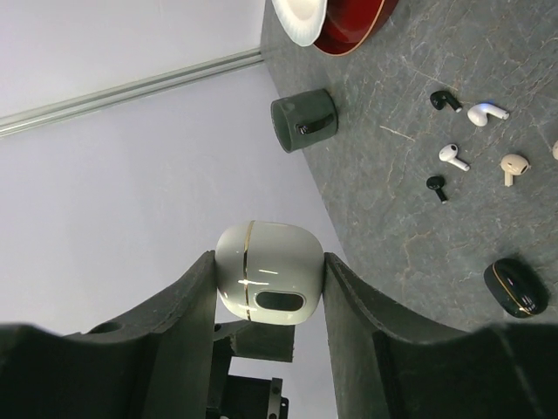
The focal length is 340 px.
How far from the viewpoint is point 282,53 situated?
2.260 ft

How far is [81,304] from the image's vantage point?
74.5cm

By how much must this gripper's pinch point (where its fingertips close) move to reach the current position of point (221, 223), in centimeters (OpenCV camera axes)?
(-13.3, 1.2, 67.0)

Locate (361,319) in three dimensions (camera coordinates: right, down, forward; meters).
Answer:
(0.020, 0.026, 0.080)

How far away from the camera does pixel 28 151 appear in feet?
2.587

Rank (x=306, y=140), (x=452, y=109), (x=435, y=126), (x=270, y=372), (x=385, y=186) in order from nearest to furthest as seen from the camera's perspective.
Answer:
(x=452, y=109), (x=435, y=126), (x=385, y=186), (x=306, y=140), (x=270, y=372)

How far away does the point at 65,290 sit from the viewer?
2.450 feet

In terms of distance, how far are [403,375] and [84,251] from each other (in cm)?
84.9

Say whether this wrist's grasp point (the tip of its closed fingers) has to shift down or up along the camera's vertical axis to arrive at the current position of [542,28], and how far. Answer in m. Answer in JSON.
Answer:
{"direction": "up", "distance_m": 0.141}

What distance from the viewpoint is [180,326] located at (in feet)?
0.260

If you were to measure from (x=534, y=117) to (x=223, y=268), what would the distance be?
25.7cm

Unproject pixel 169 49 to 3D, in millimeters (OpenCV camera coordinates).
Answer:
(-244, -363, 765)

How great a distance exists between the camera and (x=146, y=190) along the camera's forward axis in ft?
2.654

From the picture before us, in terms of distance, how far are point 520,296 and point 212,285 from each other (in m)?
0.295

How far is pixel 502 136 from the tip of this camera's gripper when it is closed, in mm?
243

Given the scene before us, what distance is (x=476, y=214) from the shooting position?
338 millimetres

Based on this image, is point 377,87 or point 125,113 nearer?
point 377,87

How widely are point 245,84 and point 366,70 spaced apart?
1.701ft

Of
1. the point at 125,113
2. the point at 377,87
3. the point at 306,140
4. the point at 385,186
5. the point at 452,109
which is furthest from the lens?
the point at 125,113

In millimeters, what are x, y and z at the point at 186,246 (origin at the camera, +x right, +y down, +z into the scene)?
(-214, 85, 798)

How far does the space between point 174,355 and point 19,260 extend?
34.27 inches

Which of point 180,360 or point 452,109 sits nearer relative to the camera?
point 180,360

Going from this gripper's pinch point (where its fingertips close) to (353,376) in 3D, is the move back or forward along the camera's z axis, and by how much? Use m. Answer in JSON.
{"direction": "back", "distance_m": 0.060}

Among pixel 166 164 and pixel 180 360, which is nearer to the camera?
pixel 180 360

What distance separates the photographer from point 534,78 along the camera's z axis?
23.9cm

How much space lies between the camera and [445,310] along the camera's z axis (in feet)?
1.491

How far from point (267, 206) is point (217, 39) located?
408 mm
